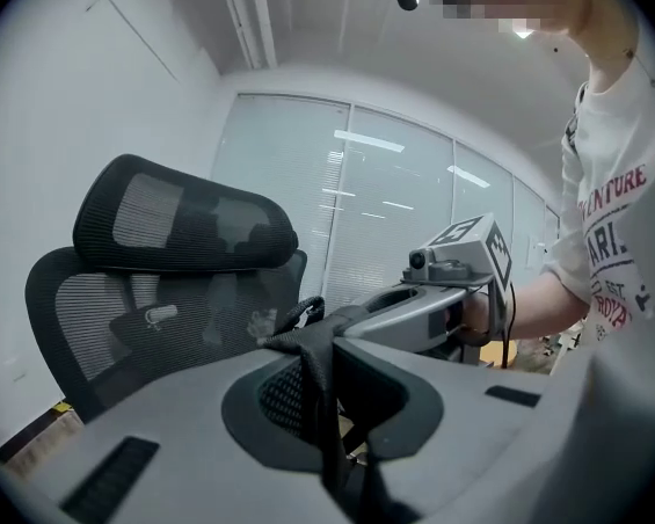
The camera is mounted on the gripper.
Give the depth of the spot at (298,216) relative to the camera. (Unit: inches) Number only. 51.5
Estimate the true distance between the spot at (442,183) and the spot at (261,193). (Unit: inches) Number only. 63.3
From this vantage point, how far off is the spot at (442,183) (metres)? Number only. 1.378
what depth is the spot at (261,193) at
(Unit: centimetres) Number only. 126.0
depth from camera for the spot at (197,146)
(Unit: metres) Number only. 1.127
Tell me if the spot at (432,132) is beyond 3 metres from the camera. no
